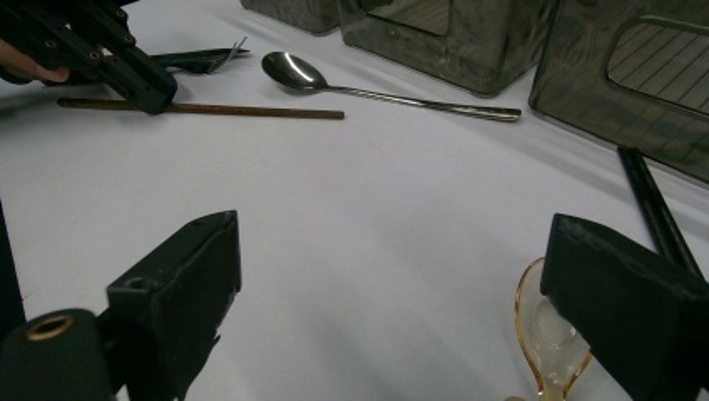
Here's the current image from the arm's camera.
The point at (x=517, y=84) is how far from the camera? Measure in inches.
9.3
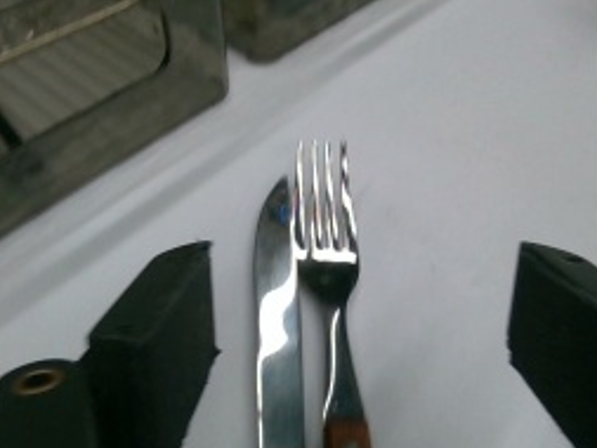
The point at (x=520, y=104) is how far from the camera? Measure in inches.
9.9
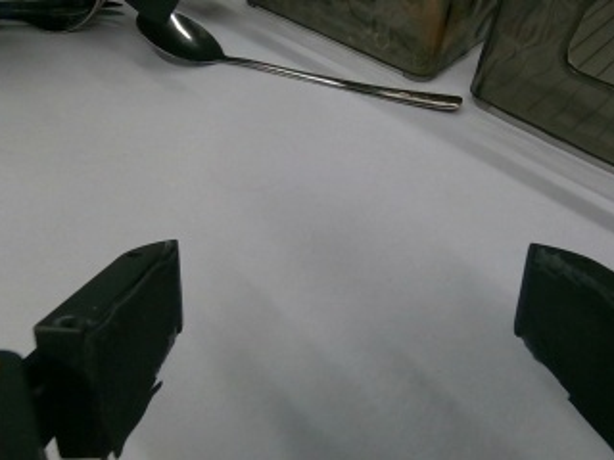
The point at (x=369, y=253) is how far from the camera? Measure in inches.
6.0
